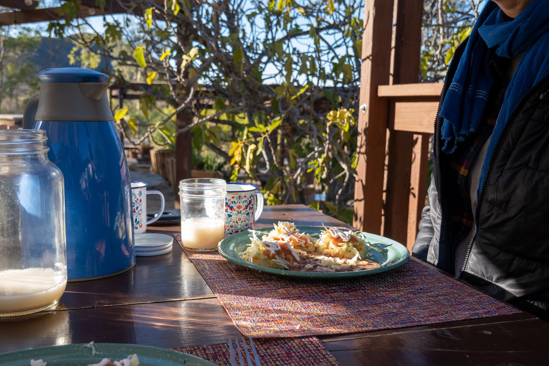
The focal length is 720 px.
Find the distance between the glass jar @ (202,213) and the camera. Use mm.
Answer:
1106 millimetres
Is the green ceramic plate @ (379,254) more in the foreground than the thermos lid? (yes/no)
Answer:
no
how far the blue thermos @ (87,169) from the woven placemat @ (341,299)
Use mm.
Answer:
369 millimetres
